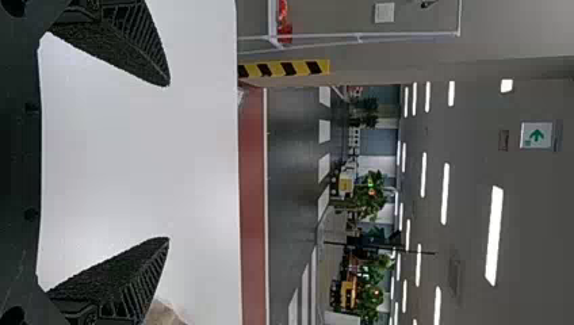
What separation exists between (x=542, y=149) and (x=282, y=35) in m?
2.768

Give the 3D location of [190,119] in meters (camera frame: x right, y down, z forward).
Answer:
(-0.158, -0.068, 0.479)

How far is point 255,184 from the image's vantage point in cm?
296.7

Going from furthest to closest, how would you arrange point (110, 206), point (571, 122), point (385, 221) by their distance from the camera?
point (385, 221), point (571, 122), point (110, 206)

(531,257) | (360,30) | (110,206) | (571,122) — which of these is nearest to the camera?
(110,206)

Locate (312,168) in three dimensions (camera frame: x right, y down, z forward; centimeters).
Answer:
(51.8, 15.2, 610.4)

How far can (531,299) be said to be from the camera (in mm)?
2869

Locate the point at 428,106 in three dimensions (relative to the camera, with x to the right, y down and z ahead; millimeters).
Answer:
(3795, -1477, 7835)

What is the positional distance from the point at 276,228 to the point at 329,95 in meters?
5.666

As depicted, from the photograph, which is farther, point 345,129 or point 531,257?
point 345,129

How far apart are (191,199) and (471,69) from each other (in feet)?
7.474

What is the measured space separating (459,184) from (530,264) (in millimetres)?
2386

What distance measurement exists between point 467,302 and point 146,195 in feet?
17.988

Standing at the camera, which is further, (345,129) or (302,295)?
(345,129)

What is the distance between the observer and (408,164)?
9750 millimetres

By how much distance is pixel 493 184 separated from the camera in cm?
380.3

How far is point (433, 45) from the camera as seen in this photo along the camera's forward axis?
6.186ft

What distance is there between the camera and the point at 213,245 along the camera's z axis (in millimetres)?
559

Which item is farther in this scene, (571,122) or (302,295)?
(302,295)

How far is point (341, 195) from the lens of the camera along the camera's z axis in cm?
901.6

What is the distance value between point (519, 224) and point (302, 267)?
11.247 ft

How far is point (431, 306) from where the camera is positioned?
6590 mm

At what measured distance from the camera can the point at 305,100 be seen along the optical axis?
17.070ft
